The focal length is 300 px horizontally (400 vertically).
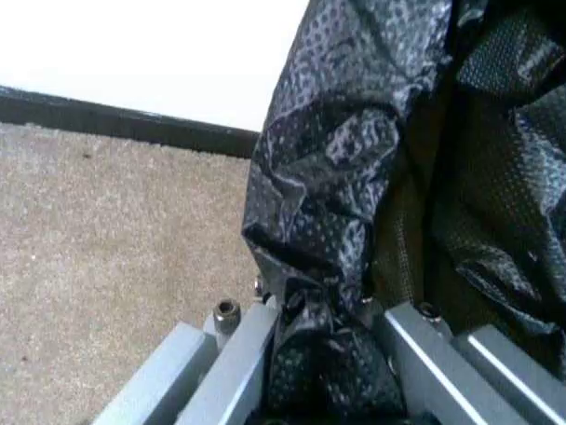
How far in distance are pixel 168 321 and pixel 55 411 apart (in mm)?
142

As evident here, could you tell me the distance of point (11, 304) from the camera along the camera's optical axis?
1.179ft

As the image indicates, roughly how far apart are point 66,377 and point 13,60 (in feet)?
0.974

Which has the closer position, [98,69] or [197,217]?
[98,69]

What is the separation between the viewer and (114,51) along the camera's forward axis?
1.221 ft

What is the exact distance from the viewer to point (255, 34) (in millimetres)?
378

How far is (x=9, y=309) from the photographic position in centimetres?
35.7

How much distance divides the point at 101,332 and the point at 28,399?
0.280 feet

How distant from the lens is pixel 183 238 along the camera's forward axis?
46.6 cm

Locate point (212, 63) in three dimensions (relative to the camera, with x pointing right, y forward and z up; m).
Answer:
(-0.094, 0.403, 0.149)

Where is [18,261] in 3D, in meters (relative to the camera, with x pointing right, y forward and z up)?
(-0.339, 0.377, -0.047)

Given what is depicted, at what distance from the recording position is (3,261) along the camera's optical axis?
37.1cm

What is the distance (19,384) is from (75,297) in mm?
87

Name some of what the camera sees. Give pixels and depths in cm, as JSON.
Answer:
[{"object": "black baseboard", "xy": [114, 118], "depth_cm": 44.9}]

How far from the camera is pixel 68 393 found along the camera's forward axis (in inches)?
13.66

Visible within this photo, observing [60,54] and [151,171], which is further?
[151,171]

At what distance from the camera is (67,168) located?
435mm

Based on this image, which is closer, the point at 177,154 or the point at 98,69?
the point at 98,69
